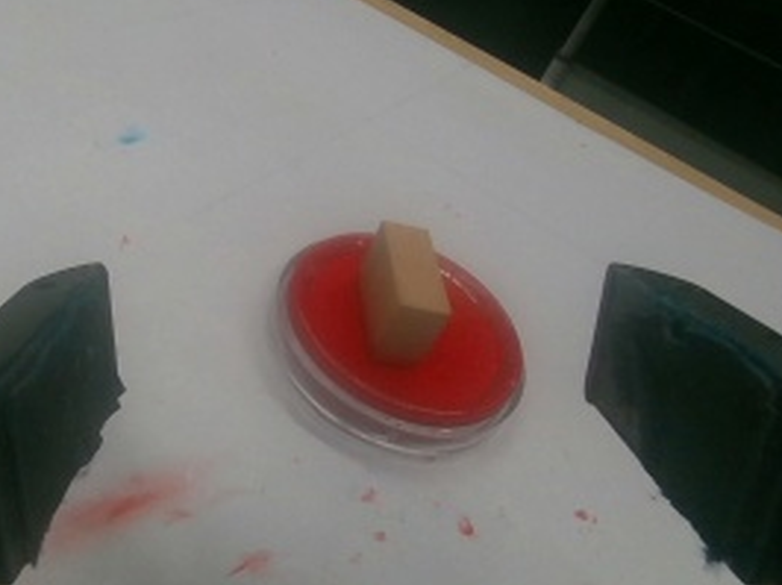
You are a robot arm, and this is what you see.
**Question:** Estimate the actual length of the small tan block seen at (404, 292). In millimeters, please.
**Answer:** Around 40 millimeters, longest side.

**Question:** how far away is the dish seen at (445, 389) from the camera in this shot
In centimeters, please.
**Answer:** 17.9 centimeters, roughly.

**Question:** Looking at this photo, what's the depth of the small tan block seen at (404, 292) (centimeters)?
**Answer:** It's 16.6 centimeters away.

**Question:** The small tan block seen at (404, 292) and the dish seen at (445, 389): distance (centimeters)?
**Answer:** Somewhere around 3.3 centimeters.

